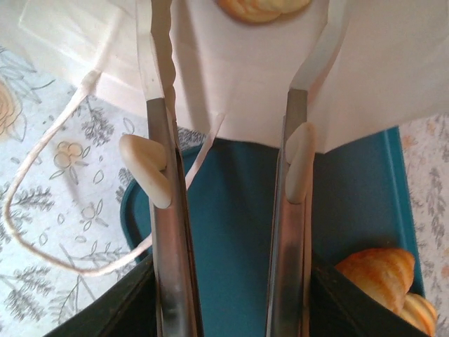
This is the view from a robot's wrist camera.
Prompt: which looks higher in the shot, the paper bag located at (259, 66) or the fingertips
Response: the paper bag located at (259, 66)

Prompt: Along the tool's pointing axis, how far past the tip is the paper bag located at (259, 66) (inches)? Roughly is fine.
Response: approx. 6 in

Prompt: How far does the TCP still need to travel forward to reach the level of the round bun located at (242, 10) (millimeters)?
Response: approx. 148 mm

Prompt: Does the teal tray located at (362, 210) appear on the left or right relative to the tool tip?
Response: right

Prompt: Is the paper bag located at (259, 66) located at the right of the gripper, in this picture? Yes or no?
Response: yes

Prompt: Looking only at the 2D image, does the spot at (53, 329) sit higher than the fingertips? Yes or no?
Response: no

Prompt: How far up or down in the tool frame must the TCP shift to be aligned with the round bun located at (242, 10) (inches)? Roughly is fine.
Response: up 3 in

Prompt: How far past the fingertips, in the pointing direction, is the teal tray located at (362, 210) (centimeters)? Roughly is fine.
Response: approx. 16 cm

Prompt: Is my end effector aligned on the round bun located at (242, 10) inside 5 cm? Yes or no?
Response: no

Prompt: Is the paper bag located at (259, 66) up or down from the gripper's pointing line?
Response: up

